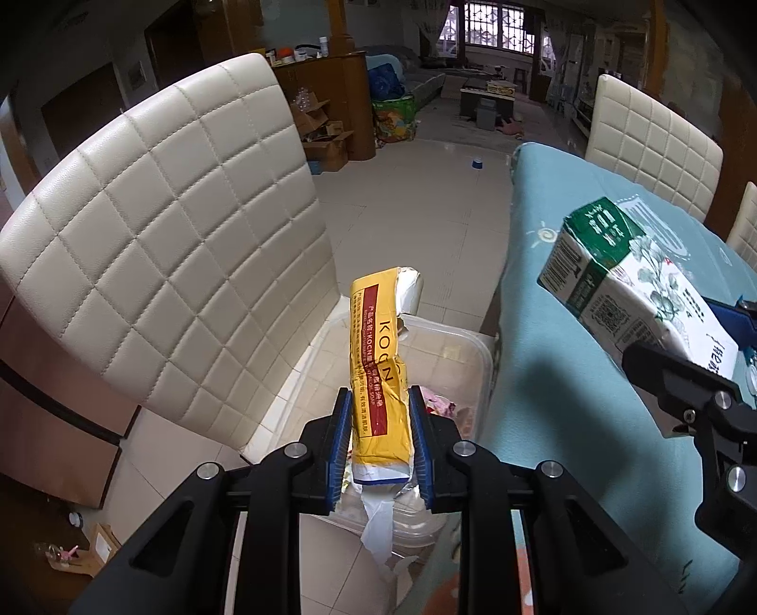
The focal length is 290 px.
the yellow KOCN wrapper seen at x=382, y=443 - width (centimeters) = 2
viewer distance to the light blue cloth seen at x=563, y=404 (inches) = 6
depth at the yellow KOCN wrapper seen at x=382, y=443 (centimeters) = 9
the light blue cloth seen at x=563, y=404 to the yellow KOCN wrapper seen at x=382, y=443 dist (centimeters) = 14
